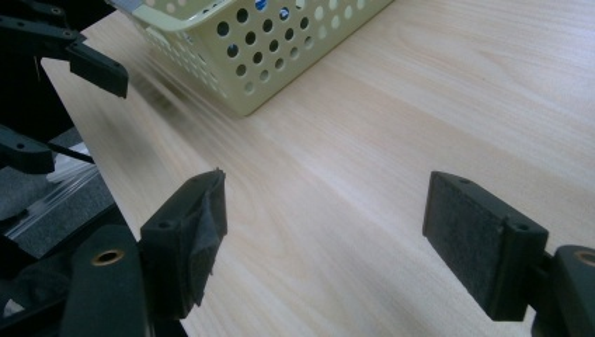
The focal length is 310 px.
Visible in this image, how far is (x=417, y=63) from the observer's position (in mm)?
223

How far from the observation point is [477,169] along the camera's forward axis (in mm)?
166

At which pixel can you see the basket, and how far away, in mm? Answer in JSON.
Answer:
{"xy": [268, 42], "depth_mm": 206}

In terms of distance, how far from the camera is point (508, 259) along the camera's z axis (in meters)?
0.067

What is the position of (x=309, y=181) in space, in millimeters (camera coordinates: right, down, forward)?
(8, 8, 189)

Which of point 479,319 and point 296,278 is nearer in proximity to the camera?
point 479,319

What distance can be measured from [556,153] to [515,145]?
0.060 ft

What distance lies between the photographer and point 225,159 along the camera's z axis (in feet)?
0.716

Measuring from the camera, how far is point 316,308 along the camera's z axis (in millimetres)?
147

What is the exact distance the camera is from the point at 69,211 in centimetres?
114.9

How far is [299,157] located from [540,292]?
150 mm

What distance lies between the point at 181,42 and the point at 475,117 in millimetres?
194

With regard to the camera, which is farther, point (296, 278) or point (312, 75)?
point (312, 75)

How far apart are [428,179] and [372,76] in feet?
0.314

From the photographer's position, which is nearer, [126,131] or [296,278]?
[296,278]

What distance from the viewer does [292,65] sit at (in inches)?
9.12

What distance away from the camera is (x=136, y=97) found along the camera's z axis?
0.292m

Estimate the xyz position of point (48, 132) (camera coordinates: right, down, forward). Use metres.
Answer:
(-1.038, -0.149, 1.264)
